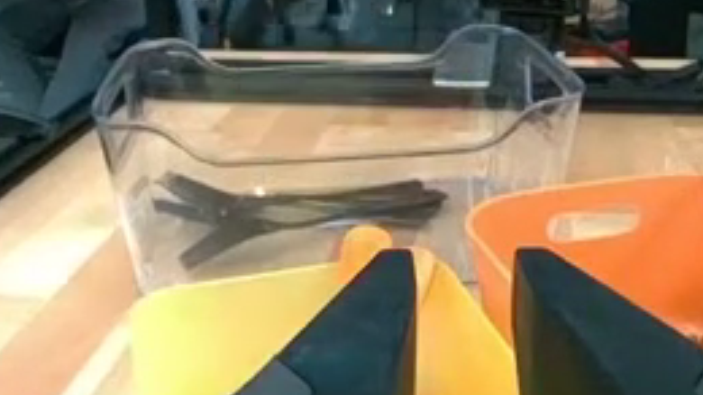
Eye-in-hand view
The distance from the camera to point (66, 128) is 684 millimeters.
Of the two, point (406, 261) and point (447, 104), the farther is point (447, 104).
The distance between the lens and point (442, 282) is 359 millimeters.
Seen from the camera, point (41, 128) lies at a depth of 669 millimeters.
